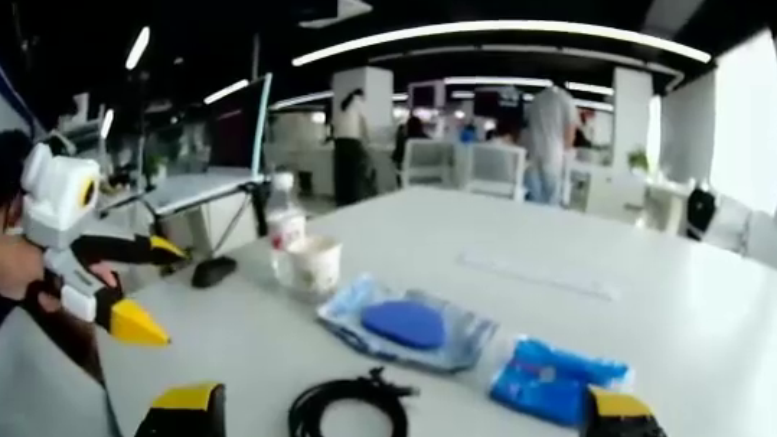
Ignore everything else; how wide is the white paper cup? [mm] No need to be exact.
68
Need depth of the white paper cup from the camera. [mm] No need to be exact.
412
